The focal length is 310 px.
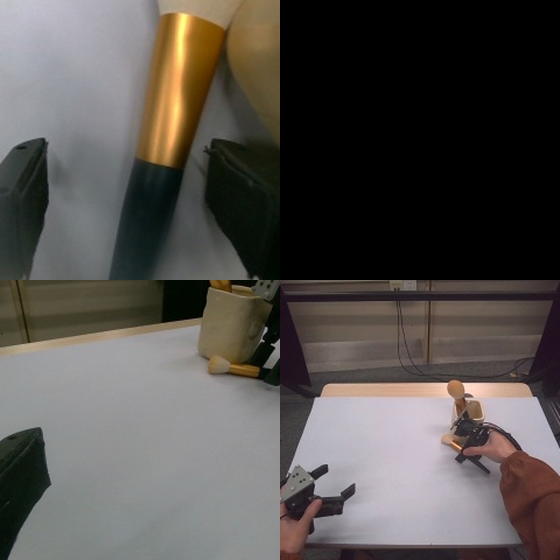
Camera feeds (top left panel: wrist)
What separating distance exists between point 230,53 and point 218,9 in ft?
0.047

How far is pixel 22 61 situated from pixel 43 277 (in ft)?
0.264

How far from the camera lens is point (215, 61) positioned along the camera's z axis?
102 mm

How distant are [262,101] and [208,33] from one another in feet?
0.087

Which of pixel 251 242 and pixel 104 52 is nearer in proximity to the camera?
pixel 251 242

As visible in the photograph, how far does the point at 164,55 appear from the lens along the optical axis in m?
0.100

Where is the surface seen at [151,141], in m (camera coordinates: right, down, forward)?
(0.003, 0.000, 0.100)

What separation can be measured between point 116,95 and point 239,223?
0.058m

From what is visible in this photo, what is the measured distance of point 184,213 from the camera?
4.60 inches

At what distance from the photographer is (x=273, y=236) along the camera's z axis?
0.071 meters

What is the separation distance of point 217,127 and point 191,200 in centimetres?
2.8

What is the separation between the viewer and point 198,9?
96 mm

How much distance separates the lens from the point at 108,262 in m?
0.115

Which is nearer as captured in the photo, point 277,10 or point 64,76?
point 277,10

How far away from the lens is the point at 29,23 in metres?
0.107

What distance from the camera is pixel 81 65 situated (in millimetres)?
110

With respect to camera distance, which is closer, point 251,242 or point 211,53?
point 251,242

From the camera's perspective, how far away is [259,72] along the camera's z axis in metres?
0.095

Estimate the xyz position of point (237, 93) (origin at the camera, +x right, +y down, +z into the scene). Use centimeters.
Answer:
(3.4, -1.6, 11.7)

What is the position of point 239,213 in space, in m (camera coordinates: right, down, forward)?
(0.024, 0.018, 0.082)

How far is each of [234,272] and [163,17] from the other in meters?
0.094
